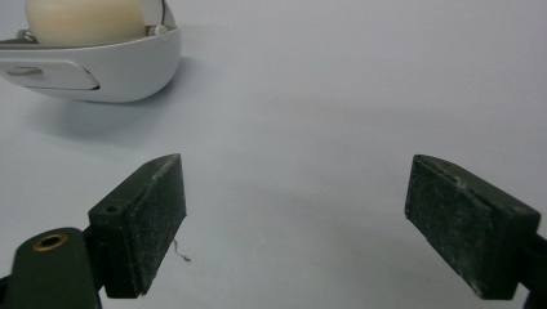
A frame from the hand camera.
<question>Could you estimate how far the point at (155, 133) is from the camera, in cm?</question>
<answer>19.3 centimetres</answer>
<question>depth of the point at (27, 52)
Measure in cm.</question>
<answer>15.9 centimetres</answer>
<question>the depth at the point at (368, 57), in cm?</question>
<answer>18.8 centimetres</answer>
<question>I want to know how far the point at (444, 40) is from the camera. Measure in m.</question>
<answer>0.181 metres</answer>
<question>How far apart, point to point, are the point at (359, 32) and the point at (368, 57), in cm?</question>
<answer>2.8 centimetres</answer>
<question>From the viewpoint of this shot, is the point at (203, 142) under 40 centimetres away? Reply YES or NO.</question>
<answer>YES</answer>
